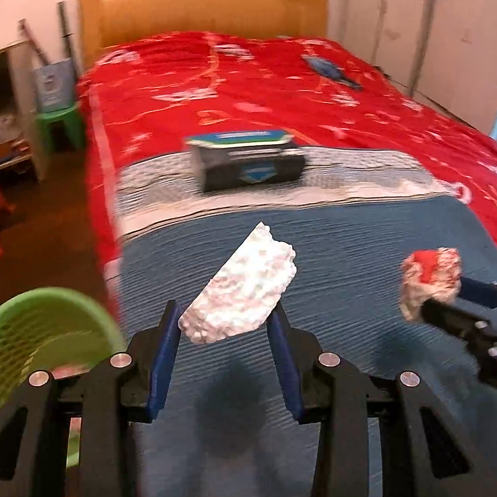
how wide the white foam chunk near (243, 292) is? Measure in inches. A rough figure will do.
Maybe 1 inch.

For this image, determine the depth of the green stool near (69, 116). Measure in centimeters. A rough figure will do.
131 centimeters, roughly.

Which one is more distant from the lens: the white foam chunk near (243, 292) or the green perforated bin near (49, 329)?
I'd go with the green perforated bin.

